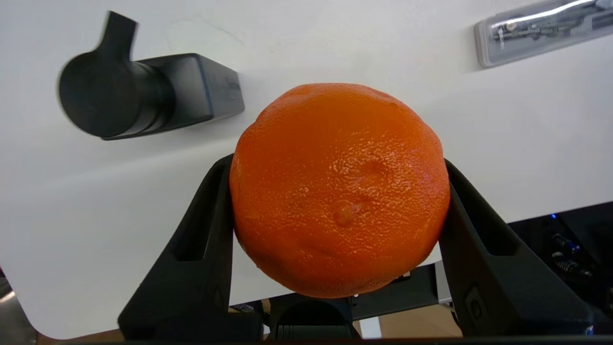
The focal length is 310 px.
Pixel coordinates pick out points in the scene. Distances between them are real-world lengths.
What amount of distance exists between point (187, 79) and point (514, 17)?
24.0 cm

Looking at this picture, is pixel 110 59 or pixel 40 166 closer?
pixel 110 59

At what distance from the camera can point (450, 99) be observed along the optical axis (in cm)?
25.7

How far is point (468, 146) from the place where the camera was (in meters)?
0.267

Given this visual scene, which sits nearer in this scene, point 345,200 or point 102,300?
point 345,200

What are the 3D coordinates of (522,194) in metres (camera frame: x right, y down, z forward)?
(0.193, 0.016, 0.280)

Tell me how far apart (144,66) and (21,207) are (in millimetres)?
234

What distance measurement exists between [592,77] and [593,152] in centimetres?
6.5

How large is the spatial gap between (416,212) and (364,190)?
0.017 meters

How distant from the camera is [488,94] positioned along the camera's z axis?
257mm

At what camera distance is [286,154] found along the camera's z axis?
0.274 feet

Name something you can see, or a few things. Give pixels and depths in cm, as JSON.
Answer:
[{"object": "orange", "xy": [340, 187], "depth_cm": 7.9}, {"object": "black pump bottle", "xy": [143, 97], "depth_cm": 12.1}]

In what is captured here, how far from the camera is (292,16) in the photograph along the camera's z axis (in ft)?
0.777

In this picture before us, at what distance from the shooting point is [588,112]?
0.866 ft

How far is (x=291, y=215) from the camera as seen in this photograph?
81 millimetres

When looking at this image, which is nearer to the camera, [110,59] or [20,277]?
[110,59]

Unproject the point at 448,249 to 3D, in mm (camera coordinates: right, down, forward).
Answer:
(43, 23, 96)

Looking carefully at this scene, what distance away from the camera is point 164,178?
0.264 metres
